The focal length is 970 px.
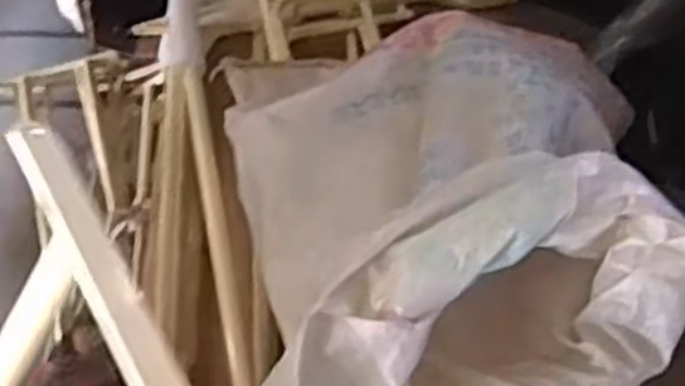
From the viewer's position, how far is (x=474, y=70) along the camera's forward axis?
1.054 meters

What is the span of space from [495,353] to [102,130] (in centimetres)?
93.9

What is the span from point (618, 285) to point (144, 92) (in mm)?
1036

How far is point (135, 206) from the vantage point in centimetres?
157.2

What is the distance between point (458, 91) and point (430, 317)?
294mm

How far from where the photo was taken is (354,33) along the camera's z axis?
1.447m

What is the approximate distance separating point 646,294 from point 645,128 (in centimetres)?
52.8

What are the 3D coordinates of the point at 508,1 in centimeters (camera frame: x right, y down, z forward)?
(25.5, -29.5, 154.8)

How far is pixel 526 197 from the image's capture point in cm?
83.1

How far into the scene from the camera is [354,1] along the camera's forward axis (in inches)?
56.46

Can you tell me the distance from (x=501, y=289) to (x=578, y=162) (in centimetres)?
30.8

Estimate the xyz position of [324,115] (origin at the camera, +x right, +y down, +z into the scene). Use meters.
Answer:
(-0.020, -0.083, 1.056)

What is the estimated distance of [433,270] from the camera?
2.690 feet

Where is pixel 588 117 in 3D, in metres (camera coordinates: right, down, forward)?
(0.264, -0.080, 1.075)

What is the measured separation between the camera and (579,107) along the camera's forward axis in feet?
3.497

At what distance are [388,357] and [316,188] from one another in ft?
0.819

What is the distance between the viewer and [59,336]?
147.4cm

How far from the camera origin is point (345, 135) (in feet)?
3.415
